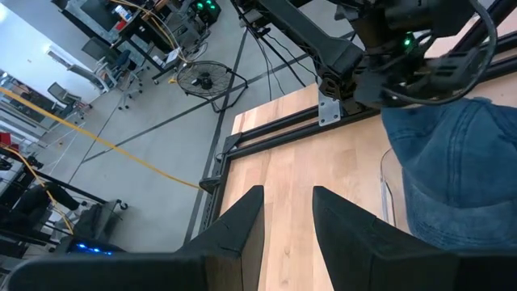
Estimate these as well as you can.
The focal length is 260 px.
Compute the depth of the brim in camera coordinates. 0.252 m
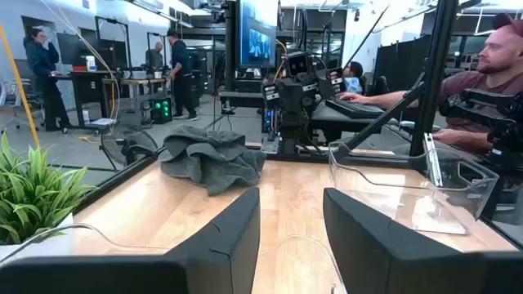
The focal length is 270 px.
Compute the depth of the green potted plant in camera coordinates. 0.276 m
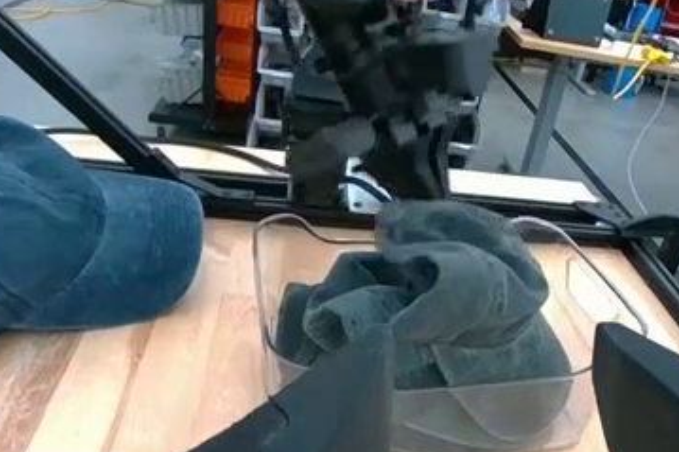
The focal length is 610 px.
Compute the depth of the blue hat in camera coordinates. 0.417 m
